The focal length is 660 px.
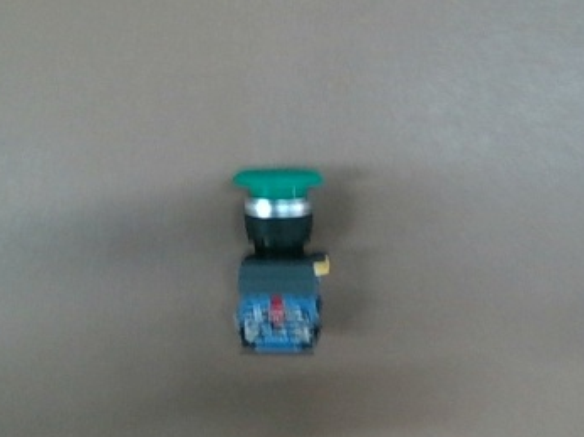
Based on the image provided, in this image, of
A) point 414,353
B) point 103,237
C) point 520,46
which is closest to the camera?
point 520,46

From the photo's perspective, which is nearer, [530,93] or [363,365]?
[530,93]

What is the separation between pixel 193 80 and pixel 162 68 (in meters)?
0.015

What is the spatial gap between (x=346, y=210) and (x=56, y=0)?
0.523 ft

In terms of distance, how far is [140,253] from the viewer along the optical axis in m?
0.315

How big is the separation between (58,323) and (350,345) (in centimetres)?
14.2

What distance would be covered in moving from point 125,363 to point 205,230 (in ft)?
0.256

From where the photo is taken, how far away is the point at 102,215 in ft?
1.038

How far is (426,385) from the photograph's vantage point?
0.976 ft

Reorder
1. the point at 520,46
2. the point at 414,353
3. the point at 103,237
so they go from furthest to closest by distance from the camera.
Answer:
the point at 103,237 > the point at 414,353 > the point at 520,46

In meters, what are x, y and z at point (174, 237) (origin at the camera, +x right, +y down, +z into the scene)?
(-0.054, 0.009, 0.312)

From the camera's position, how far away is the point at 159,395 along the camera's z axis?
321 mm

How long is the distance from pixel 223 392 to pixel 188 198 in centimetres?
9.4

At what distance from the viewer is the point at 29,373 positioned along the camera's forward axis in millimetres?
332

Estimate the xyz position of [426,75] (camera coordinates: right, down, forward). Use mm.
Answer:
(59, -62, 284)

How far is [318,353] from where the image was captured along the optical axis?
0.305 meters

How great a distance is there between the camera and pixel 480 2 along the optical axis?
0.909 feet

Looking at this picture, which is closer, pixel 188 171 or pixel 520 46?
pixel 520 46

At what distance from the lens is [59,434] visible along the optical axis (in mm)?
333

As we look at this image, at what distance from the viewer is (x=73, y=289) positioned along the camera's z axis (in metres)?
0.323

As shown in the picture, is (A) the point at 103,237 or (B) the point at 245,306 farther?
(A) the point at 103,237

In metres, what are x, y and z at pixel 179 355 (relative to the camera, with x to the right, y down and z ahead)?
(-0.053, 0.066, 0.317)

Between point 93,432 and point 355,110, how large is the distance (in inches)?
8.01
